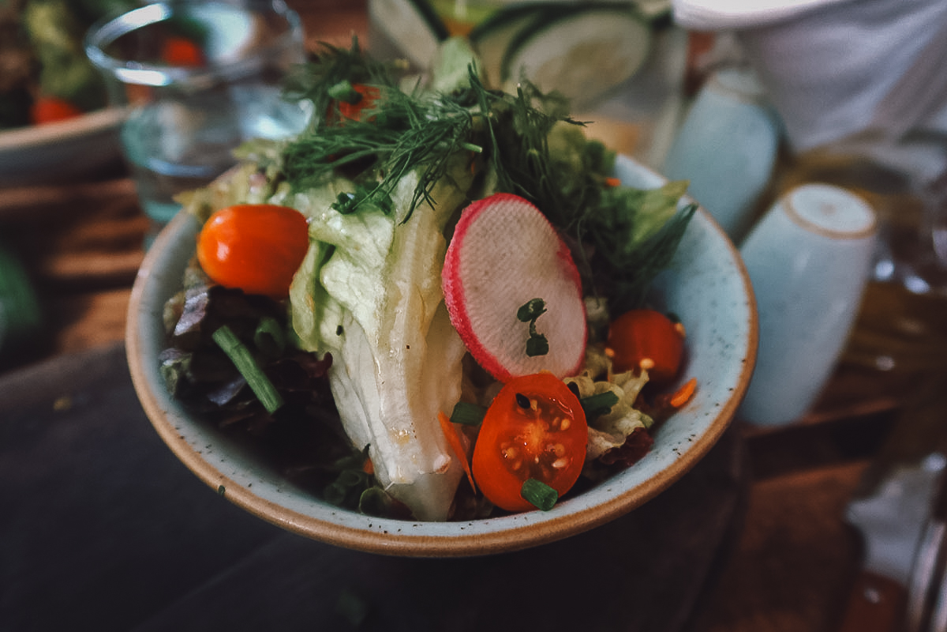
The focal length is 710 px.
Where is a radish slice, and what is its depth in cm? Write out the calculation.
Pixel: (508, 283)
Opposite edges: (482, 201), (543, 370)
Size in the image = √((543 - 482)² + (370 - 201)²) = 180 px
Physical size ≈ 4.0 cm
Distance = focal length · physical size / size in the image = 710 · 4.0 / 180 = 15.8 cm
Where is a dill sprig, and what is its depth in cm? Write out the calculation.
Pixel: (510, 155)
Opposite edges: (292, 89), (678, 237)
Size in the image = √((678 - 292)² + (237 - 89)²) = 413 px
Physical size ≈ 10.6 cm
Distance = focal length · physical size / size in the image = 710 · 10.6 / 413 = 18.2 cm
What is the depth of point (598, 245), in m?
0.193
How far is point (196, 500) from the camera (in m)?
0.208
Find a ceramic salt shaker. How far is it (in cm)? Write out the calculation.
Pixel: (805, 294)
Opposite edges: (775, 424), (829, 186)
Size in the image = √((829 - 775)² + (424 - 186)²) = 244 px
Physical size ≈ 7.9 cm
Distance = focal length · physical size / size in the image = 710 · 7.9 / 244 = 23.0 cm
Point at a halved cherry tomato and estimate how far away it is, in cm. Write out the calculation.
Pixel: (529, 440)
Opposite edges: (495, 504), (562, 381)
Size in the image = √((562 - 495)² + (504 - 381)²) = 140 px
Physical size ≈ 2.9 cm
Distance = focal length · physical size / size in the image = 710 · 2.9 / 140 = 14.7 cm
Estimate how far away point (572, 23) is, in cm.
27.3
